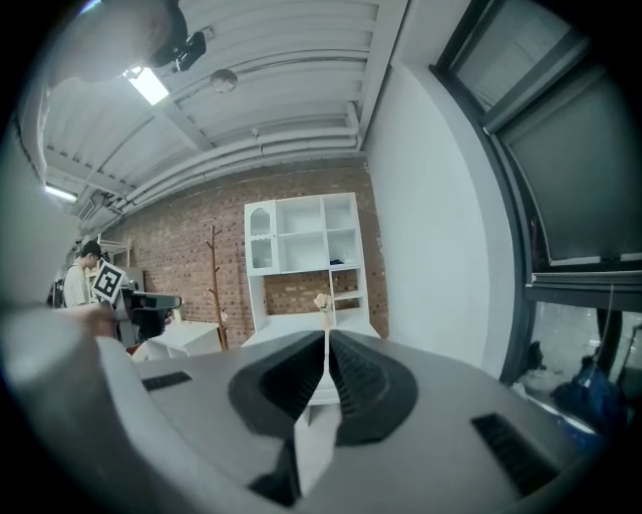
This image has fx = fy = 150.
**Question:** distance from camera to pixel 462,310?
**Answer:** 57.4 centimeters

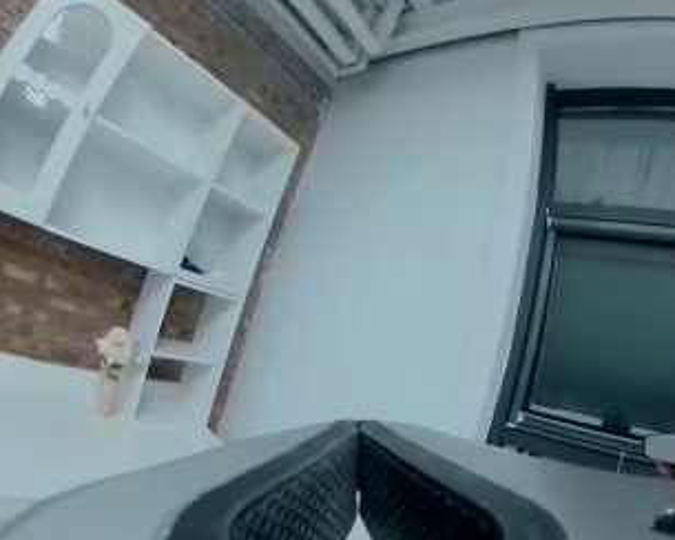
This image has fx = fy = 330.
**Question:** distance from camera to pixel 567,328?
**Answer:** 110.0 centimeters

